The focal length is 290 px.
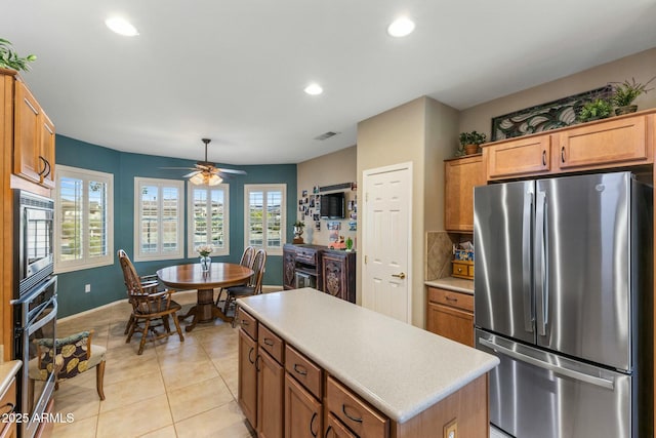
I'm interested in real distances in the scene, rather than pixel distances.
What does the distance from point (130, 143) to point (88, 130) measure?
0.68 metres

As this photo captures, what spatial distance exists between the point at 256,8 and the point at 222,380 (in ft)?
10.0

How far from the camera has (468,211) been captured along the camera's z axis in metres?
2.93

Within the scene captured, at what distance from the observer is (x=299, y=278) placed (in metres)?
5.19

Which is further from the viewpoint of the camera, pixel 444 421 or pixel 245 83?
pixel 245 83

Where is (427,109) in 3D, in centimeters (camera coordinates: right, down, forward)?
(103, -113, 296)

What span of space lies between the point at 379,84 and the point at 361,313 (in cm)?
204

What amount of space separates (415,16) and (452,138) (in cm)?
175

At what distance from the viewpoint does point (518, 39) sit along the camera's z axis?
202cm

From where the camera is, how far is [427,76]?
252 centimetres

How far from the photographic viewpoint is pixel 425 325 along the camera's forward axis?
2.97 metres

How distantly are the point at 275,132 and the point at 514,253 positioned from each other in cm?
338

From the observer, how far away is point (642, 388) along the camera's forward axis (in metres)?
1.70

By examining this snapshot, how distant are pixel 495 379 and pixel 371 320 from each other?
123 centimetres

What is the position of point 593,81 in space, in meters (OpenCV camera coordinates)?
(2.22, -1.15, 2.39)

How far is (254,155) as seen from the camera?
5676 mm

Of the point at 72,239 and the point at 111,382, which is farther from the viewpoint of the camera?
the point at 72,239

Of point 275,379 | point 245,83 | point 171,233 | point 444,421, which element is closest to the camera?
point 444,421

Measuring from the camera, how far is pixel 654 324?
1625mm

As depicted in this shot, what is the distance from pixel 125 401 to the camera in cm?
243

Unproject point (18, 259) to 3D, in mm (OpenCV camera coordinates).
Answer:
(-1477, 191, 1371)

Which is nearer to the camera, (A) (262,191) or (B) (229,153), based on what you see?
(B) (229,153)

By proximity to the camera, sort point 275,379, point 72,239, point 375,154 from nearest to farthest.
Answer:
point 275,379
point 375,154
point 72,239
